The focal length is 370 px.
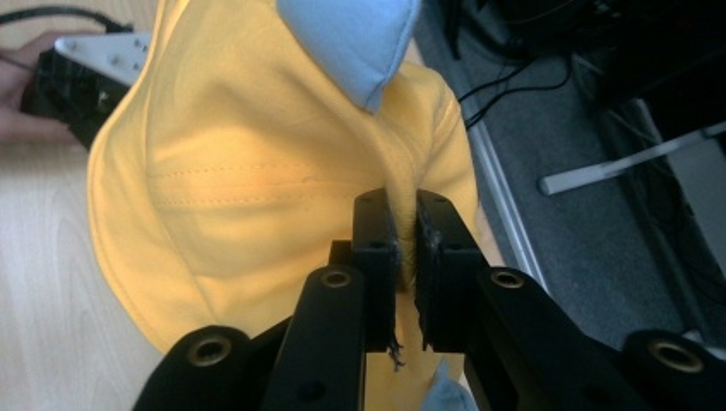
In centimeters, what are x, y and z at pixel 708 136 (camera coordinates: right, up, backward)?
(113.6, 22.7, -121.6)

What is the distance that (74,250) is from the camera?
1.125 feet

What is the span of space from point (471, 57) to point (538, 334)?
5.141 ft

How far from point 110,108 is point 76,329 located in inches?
7.79

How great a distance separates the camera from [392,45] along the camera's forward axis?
0.087 metres

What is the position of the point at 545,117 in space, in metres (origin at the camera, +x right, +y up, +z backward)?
(0.749, 0.359, -1.518)

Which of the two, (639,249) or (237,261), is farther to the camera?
(639,249)

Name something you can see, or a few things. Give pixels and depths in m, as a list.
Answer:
- yellow hat (223, 197): 0.131 m
- blue ear (355, 38): 0.088 m

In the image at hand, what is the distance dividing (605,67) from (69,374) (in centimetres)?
209.5

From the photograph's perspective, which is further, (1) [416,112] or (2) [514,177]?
(2) [514,177]

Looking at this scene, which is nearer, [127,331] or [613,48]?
[127,331]

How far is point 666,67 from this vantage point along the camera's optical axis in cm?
120.7

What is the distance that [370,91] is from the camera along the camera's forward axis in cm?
9.0

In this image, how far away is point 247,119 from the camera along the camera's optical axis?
12.5cm

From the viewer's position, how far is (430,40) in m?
1.396

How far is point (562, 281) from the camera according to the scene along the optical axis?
132.9 centimetres

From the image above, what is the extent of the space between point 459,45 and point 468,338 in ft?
5.088

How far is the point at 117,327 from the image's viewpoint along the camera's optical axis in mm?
340
